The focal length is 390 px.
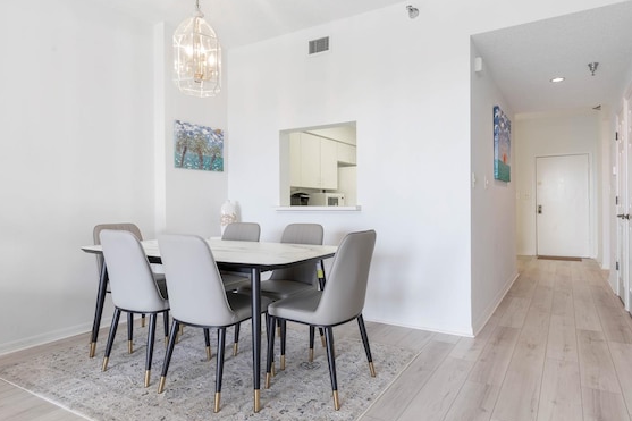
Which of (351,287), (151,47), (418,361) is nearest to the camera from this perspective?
(351,287)

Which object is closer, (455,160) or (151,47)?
(455,160)

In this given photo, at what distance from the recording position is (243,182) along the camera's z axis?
435 cm

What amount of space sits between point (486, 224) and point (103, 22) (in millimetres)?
3820

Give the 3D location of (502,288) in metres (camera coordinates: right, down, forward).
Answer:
(2.04, 0.86, 4.21)

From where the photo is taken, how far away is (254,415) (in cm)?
188

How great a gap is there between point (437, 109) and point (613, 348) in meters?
2.13

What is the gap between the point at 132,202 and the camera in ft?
12.0

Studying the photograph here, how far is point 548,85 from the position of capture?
418 cm

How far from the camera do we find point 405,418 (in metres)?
1.83

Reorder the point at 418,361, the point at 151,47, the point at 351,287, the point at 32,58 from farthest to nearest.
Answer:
the point at 151,47, the point at 32,58, the point at 418,361, the point at 351,287

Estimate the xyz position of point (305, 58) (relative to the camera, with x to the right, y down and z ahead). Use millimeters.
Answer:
(-97, -1497, 3882)

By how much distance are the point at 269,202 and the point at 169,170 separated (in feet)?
3.33

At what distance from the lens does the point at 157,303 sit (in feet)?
7.37

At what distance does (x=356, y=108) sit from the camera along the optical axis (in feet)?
11.7

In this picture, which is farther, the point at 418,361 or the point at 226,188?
the point at 226,188

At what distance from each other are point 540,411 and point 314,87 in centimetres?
312

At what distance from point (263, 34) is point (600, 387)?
13.0ft

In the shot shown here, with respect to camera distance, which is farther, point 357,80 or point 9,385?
point 357,80

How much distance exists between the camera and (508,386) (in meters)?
2.12

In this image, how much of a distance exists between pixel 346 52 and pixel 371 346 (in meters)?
2.57

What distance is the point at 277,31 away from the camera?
3930 mm

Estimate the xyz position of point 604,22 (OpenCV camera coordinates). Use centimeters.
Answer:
(206, -135, 274)
